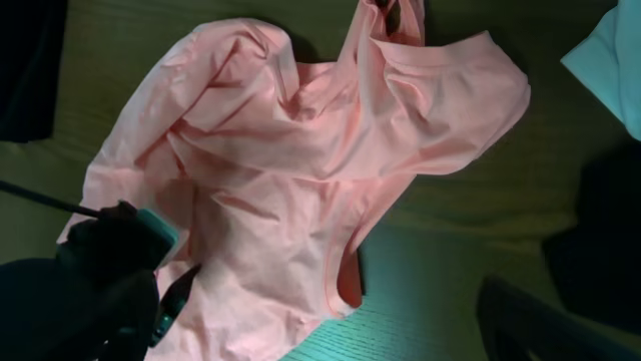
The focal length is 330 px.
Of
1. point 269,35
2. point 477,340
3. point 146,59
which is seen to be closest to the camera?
point 477,340

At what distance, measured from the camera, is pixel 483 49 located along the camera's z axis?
261mm

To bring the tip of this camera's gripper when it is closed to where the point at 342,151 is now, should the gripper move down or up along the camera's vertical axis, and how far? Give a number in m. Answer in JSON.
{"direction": "up", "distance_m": 0.061}

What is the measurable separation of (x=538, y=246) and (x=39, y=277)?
361 millimetres

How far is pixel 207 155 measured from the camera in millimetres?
370

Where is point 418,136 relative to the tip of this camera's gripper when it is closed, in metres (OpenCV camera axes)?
(0.085, -0.071, 0.180)

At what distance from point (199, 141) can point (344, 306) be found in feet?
0.78

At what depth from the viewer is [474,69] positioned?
0.854 ft

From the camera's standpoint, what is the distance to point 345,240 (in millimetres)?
322

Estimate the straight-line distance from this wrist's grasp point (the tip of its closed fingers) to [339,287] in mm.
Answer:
219

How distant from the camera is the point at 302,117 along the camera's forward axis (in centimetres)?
33.7

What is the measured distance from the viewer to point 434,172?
286 millimetres

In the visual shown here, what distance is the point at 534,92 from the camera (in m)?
0.28

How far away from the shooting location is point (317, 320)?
33.4 centimetres

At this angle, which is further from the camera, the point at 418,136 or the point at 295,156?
the point at 295,156

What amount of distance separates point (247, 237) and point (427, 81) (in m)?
0.24

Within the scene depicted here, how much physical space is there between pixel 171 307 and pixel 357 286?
6.84 inches

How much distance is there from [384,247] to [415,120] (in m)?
0.12

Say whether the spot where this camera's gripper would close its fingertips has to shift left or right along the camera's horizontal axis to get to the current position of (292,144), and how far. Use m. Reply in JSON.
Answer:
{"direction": "left", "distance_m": 0.026}

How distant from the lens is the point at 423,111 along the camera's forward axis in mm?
274

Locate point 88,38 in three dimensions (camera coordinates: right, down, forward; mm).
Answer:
(-299, -183, 420)

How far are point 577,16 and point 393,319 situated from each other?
311 millimetres

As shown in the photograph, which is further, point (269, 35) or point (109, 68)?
point (109, 68)

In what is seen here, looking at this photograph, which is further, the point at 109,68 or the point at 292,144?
the point at 109,68

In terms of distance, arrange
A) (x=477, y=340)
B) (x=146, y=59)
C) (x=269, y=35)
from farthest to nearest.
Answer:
1. (x=146, y=59)
2. (x=269, y=35)
3. (x=477, y=340)

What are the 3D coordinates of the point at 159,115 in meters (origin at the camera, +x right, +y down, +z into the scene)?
(-0.189, -0.076, 0.388)

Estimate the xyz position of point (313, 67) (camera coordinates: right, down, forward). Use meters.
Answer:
(-0.004, -0.113, 0.330)
